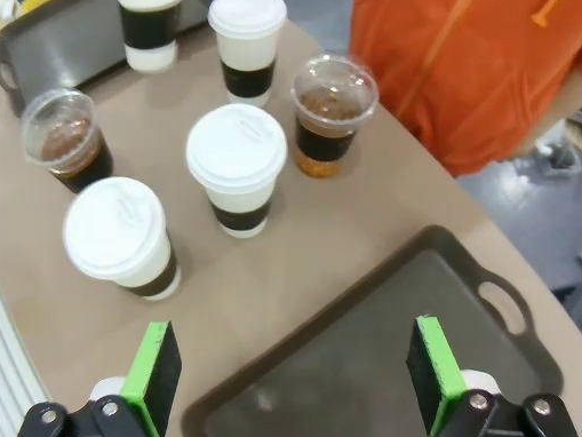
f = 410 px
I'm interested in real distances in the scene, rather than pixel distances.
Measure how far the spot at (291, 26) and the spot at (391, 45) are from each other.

approximately 182mm

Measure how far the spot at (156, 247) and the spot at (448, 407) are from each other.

approximately 279mm

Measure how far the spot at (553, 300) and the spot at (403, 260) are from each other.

approximately 238mm

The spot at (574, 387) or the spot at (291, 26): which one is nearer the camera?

the spot at (574, 387)

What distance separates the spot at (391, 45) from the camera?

approximately 585mm

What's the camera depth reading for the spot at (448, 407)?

approximately 97mm

